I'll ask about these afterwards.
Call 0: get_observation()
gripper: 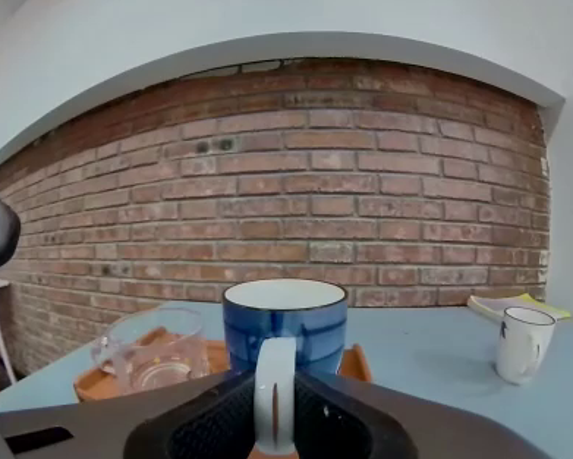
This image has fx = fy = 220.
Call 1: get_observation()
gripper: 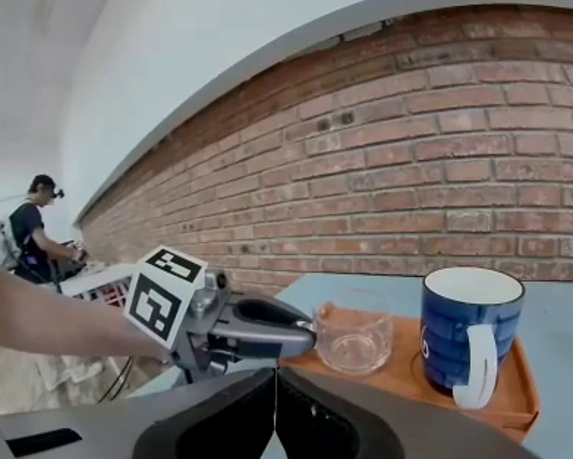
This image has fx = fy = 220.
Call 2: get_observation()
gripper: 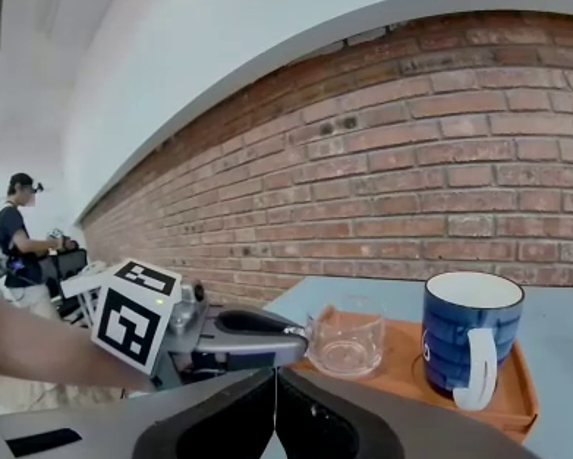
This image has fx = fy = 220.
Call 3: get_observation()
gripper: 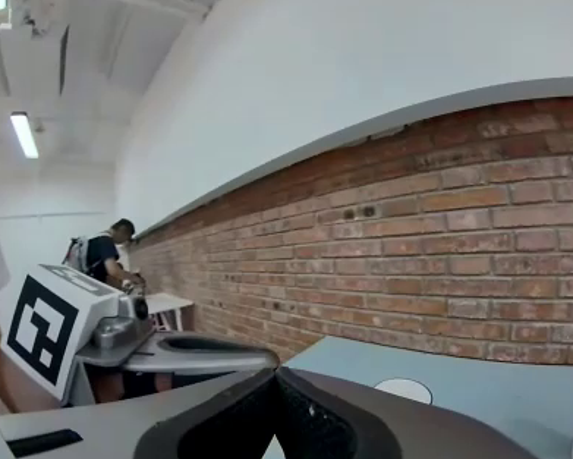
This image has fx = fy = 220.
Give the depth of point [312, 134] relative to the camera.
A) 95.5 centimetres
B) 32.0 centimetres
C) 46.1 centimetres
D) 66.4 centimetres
D
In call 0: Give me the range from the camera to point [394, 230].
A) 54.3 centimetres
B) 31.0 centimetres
A
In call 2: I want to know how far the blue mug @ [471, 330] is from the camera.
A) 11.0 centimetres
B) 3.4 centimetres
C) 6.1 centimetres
A
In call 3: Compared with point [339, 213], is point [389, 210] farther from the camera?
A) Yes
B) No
B
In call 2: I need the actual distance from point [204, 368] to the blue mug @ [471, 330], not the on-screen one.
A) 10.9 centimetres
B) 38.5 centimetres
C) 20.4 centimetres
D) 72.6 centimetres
C
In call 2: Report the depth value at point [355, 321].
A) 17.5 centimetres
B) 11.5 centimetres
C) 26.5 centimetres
C
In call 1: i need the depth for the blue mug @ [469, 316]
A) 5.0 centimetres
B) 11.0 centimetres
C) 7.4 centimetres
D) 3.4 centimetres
B
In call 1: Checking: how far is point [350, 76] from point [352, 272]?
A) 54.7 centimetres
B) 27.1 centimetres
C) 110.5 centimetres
A
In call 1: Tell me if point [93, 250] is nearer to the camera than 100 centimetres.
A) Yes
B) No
B
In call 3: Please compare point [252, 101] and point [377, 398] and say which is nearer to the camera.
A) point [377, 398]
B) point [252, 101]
A
